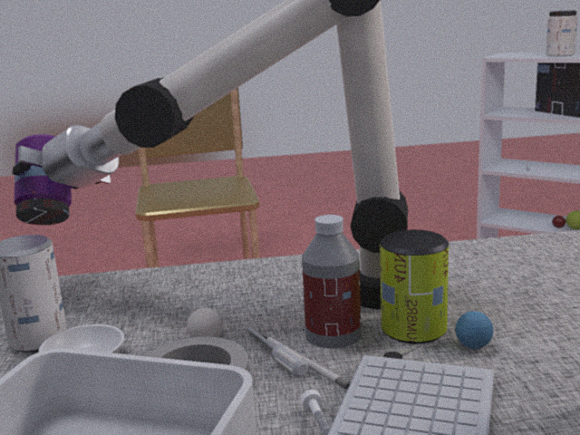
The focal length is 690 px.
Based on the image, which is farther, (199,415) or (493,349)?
(493,349)

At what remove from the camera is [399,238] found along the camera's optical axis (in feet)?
2.486

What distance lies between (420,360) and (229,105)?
83.65 inches

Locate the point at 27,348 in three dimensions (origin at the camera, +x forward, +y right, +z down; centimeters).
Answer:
(77.8, -29.6, 14.8)

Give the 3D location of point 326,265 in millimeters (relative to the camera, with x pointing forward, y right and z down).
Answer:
(727, 39, 51)

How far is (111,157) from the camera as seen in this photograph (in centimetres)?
81.6

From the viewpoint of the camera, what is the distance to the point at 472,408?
60.6 centimetres

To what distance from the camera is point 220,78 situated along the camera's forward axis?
74.7 cm

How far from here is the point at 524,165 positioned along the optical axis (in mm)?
2338

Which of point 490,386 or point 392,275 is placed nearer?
point 490,386

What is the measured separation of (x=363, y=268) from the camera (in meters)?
0.856

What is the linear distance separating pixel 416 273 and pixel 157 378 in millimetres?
287

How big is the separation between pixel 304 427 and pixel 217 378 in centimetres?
9.2

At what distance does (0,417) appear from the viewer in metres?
0.592

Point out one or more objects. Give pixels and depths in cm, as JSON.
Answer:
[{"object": "bottle", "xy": [331, 286], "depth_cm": 73.4}, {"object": "key", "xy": [401, 352], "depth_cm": 73.4}, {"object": "can", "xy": [414, 285], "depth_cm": 73.1}, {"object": "ball", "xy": [204, 323], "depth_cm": 76.2}]

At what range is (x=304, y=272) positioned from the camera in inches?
29.46

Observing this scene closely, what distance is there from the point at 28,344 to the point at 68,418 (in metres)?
0.161
